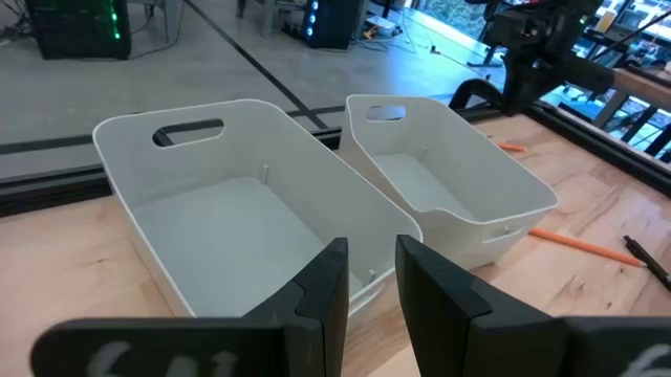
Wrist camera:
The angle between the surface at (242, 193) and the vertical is 89°.
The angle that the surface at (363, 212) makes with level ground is 86°.
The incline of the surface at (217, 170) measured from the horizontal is 86°.
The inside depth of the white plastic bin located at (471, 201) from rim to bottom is 7.7 cm.
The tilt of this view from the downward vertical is 52°.
